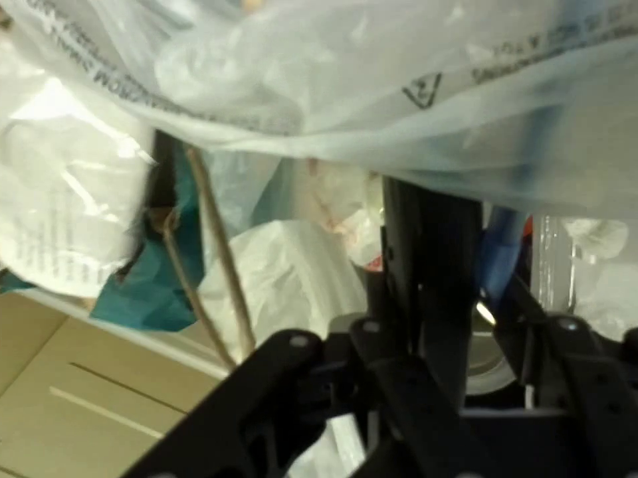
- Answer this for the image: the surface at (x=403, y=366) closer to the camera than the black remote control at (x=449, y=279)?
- yes
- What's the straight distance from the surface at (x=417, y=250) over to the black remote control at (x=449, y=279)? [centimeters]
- 1.3 cm
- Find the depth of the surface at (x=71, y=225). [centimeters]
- 25.8 cm
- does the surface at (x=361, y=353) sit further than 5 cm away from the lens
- yes
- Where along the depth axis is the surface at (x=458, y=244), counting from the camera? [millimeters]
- 139 mm
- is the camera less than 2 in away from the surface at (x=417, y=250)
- no
